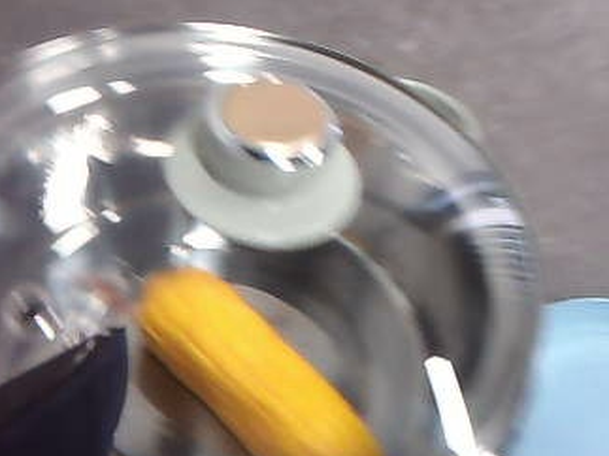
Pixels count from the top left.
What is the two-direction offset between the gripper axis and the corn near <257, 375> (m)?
0.066 m left and 0.128 m down.

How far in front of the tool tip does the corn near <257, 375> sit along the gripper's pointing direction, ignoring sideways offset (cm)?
18.7 cm.

